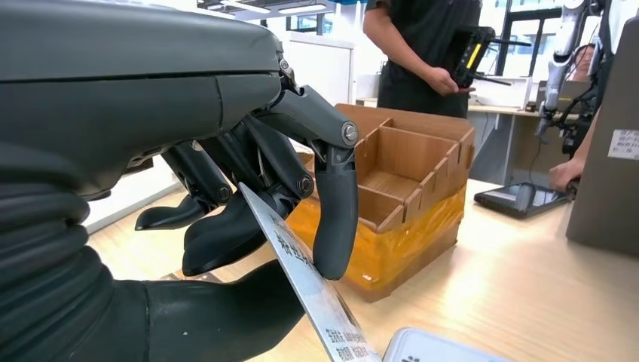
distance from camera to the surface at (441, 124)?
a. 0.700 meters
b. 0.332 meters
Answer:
b. 0.332 meters
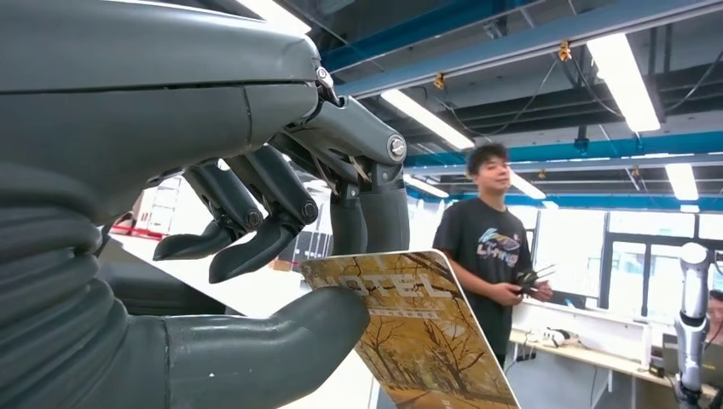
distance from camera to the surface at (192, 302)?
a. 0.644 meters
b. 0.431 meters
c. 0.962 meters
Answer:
a. 0.644 meters
